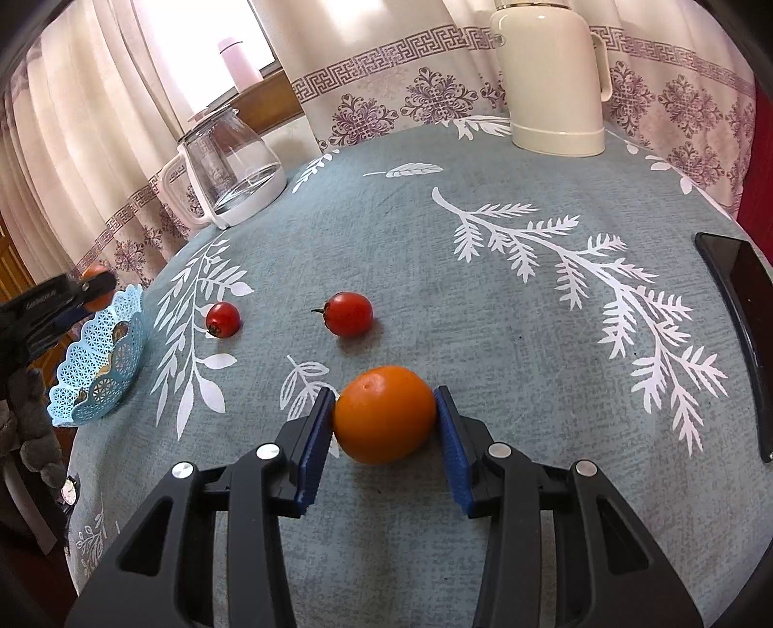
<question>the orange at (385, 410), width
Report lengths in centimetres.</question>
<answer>3.8 cm</answer>
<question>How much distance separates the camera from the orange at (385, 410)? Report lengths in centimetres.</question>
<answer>9.7 cm</answer>
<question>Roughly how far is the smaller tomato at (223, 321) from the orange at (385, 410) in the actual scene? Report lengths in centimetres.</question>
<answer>17.3 cm</answer>
